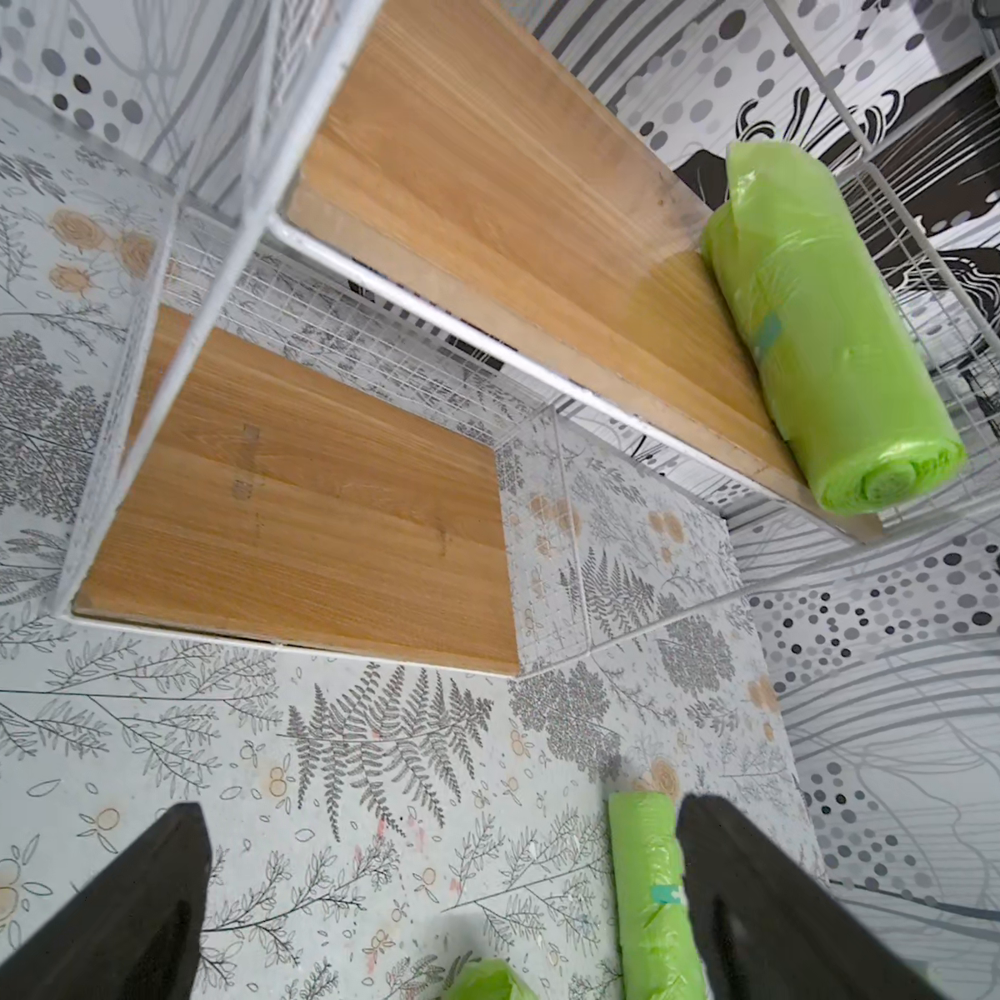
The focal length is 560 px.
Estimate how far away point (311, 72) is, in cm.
8.8
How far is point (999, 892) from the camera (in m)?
0.56
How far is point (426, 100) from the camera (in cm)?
15.5
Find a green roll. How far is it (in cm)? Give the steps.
Pixel: (848, 390)
Endpoints: (730, 147), (902, 501)
Apparent span = sqrt((902 - 730)^2 + (501 - 147)^2) = 394 px
Real span ≈ 15.6 cm
Distance = focal length * real span / apparent span = 560 * 15.6 / 394 = 22.2 cm
